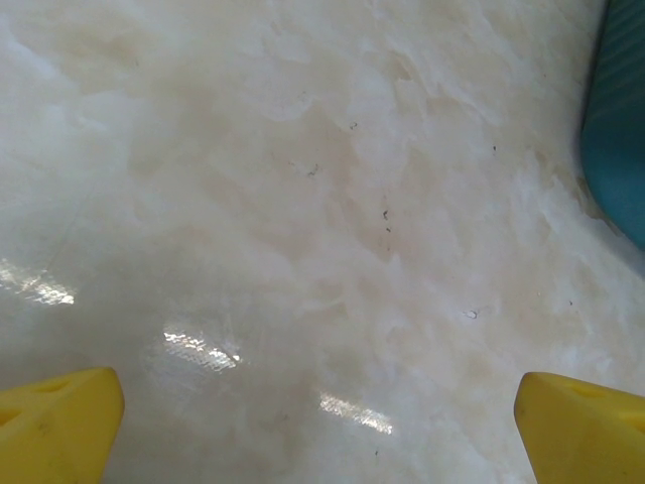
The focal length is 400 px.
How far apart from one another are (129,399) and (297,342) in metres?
0.051

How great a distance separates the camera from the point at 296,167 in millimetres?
141

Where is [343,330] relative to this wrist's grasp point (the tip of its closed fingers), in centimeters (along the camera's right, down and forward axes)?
(0.9, -0.5, 4.5)

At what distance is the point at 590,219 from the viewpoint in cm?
22.2

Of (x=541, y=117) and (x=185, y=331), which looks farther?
(x=541, y=117)

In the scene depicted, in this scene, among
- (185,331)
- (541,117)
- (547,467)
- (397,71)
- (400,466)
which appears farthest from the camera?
(541,117)

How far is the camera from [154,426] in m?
0.107

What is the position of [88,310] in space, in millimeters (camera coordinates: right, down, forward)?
(-61, 17, 105)

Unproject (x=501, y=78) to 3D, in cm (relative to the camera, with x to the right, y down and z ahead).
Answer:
(9.7, -8.8, 20.6)

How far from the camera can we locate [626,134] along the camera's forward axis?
195mm

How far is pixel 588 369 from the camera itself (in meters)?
0.197

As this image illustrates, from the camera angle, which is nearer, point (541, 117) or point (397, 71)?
point (397, 71)

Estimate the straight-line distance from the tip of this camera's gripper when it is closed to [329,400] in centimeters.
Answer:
4.2

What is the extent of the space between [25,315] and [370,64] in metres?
0.150

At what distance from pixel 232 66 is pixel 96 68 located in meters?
0.043

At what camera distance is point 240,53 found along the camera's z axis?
0.455ft

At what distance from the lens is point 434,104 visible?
179 mm

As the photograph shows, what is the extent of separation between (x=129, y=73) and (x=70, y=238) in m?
0.054

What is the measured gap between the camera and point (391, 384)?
0.470 ft

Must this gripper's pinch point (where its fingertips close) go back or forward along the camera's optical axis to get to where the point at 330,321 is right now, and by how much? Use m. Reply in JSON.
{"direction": "forward", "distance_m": 0.043}

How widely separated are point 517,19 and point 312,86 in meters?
0.152

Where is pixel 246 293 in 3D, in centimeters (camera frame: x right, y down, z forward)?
(-2.2, 1.5, 12.5)

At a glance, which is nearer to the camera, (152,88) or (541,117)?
(152,88)

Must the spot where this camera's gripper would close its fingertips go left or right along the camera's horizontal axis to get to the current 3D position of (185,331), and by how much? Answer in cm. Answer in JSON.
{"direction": "left", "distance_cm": 3.8}

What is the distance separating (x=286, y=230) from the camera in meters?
0.135

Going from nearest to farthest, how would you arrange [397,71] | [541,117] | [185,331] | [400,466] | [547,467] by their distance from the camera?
[547,467]
[185,331]
[400,466]
[397,71]
[541,117]

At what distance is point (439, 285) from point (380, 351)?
0.039 metres
